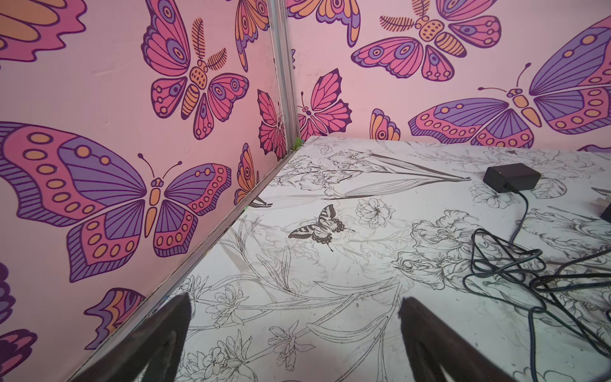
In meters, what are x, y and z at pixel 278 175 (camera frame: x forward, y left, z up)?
(0.445, 0.030, 0.022)

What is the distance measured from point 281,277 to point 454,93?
0.470 meters

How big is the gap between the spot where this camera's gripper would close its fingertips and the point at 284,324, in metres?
0.144

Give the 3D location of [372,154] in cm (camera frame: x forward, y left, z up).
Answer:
(46.7, -17.3, 6.6)

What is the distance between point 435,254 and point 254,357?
0.733 feet

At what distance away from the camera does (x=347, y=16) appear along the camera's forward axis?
0.446 m

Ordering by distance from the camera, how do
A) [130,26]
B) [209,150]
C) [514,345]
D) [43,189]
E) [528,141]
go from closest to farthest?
[514,345]
[43,189]
[130,26]
[209,150]
[528,141]

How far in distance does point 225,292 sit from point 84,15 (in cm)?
31.1

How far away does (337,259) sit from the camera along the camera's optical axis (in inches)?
10.49

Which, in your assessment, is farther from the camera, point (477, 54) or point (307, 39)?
point (307, 39)

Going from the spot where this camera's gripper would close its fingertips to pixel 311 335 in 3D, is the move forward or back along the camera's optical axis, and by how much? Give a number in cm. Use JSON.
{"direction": "forward", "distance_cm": 10.9}

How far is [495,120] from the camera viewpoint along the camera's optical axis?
42.1 centimetres

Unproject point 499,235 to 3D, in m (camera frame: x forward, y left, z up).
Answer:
(0.262, -0.253, -0.056)

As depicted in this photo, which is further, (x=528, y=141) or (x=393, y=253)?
(x=528, y=141)

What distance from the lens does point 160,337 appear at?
7.7 centimetres

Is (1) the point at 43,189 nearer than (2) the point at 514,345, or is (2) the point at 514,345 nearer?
(2) the point at 514,345

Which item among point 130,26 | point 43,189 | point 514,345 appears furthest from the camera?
point 130,26

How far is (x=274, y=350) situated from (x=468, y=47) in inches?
21.30

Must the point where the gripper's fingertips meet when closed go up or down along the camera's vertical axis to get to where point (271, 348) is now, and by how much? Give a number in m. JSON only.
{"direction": "down", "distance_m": 0.089}

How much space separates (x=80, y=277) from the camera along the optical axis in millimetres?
242

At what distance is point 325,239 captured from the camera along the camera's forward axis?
29.5 cm

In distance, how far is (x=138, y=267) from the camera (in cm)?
29.8

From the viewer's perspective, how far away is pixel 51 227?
0.216 m

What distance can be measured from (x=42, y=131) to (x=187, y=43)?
8.15 inches

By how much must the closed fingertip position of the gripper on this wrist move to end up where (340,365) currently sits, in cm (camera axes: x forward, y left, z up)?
(8.8, -4.2, -9.1)

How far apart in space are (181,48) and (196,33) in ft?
0.134

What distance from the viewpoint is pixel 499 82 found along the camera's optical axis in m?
0.394
